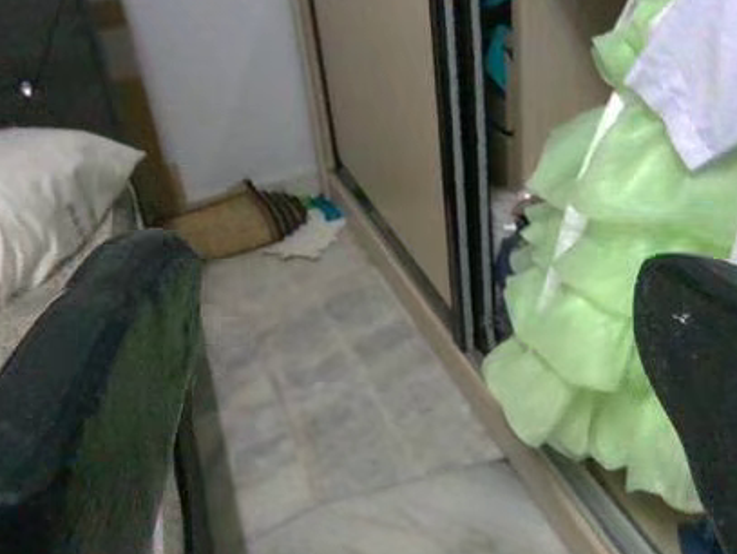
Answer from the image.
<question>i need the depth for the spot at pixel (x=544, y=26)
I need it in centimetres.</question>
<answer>Somewhere near 97.1 centimetres.</answer>
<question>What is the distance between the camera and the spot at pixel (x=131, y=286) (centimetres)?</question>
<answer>8.0 centimetres or so.</answer>
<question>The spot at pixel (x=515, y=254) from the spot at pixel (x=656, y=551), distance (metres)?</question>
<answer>Looks like 0.374 metres.</answer>
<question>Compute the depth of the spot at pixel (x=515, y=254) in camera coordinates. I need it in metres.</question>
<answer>Roughly 0.935 metres from the viewpoint.</answer>
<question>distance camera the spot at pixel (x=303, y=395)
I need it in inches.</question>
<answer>Depth: 48.7 inches.</answer>
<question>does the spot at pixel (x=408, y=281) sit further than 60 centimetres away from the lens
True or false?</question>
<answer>True.</answer>
